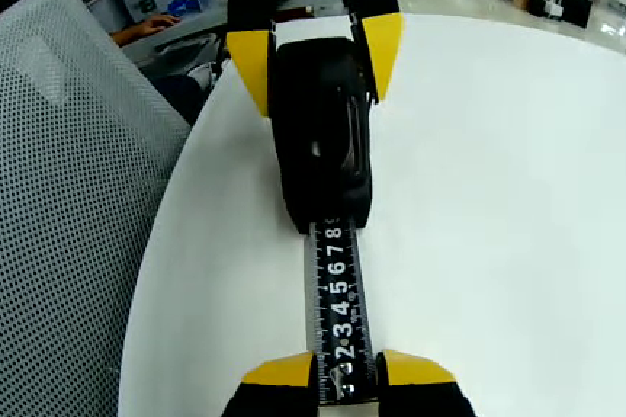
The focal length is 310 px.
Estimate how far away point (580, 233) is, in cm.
16.0
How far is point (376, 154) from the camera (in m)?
0.206
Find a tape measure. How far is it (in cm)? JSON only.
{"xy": [343, 350], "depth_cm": 11.4}
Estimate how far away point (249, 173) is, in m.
0.200
